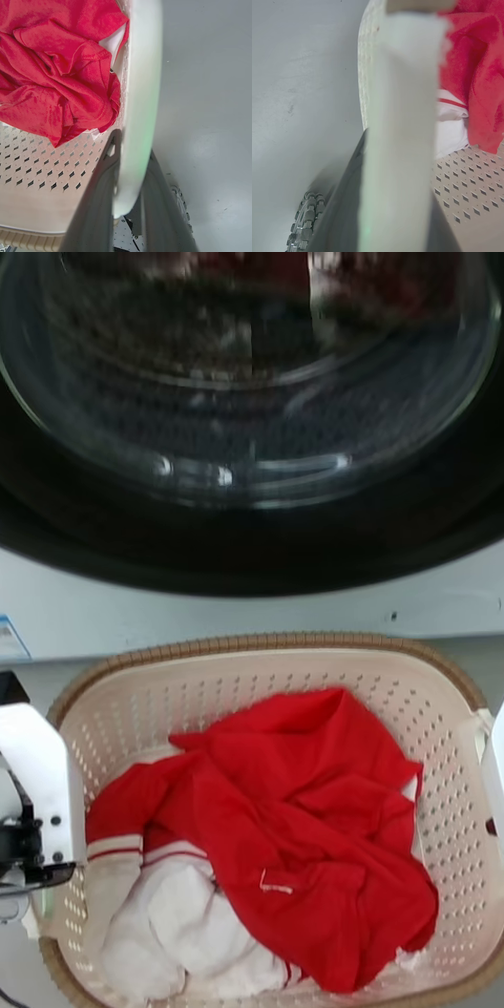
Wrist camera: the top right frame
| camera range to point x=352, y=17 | 32.3 cm |
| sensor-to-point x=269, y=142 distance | 38.5 cm |
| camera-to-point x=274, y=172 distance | 41.3 cm |
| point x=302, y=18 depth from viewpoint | 31.5 cm |
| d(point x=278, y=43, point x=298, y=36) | 3.9 cm |
